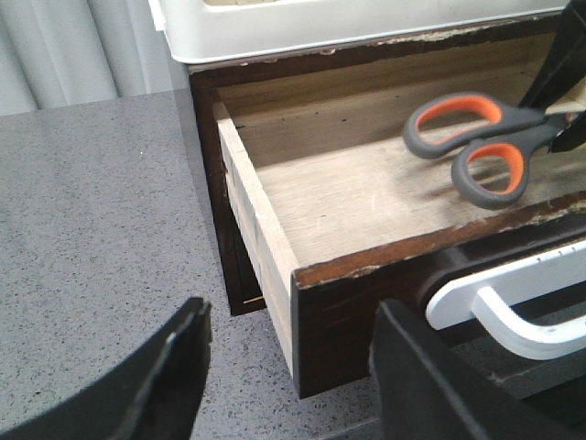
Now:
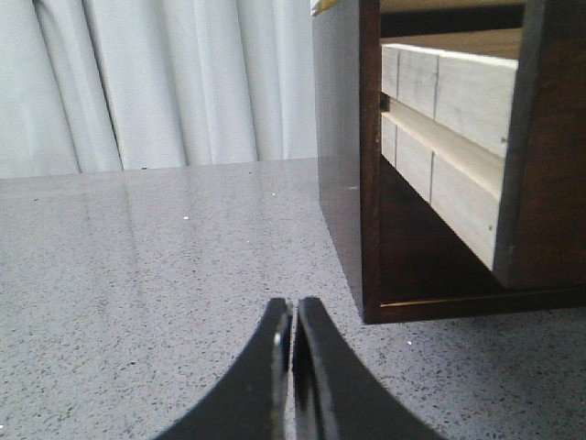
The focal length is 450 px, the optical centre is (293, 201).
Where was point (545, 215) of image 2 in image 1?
[316, 370]
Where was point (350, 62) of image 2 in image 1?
[193, 123]
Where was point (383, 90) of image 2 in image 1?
[224, 160]
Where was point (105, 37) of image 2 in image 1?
out of view
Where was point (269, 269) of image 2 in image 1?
[147, 261]
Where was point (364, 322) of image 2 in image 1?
[232, 314]
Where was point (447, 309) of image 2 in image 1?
hidden
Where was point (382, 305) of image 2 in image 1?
[244, 302]
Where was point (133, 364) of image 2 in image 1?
[37, 393]
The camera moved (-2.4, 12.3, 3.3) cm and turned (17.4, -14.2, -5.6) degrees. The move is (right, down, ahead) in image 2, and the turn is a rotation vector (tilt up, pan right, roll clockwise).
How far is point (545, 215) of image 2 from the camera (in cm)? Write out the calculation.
Match in image 1: (316, 370)
Lens distortion: small
Corrected for the turn = (316, 370) rotated by (-17.4, 14.2, 5.6) degrees = (419, 574)
Parallax in y = 574 - 215 = 359 px
Pixels from centre = 574 - 201 = 373 px
Depth = (focal length * move down - pixels from centre * move ahead) / parallax = (450 * 12.3 - 373 * 3.3) / 359 = (5535 - 1230.9) / 359 = 4304.1 / 359 = 12.0 cm
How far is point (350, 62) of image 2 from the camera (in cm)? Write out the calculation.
Match in image 1: (193, 123)
Lens distortion: small
Corrected for the turn = (193, 123) rotated by (-17.4, 14.2, 5.6) degrees = (308, 258)
Parallax in y = 258 - 62 = 196 px
Pixels from centre = 258 - 201 = 57 px
Depth = (focal length * move down - pixels from centre * move ahead) / parallax = (450 * 12.3 - 57 * 3.3) / 196 = (5535 - 188.1) / 196 = 5346.9 / 196 = 27.3 cm
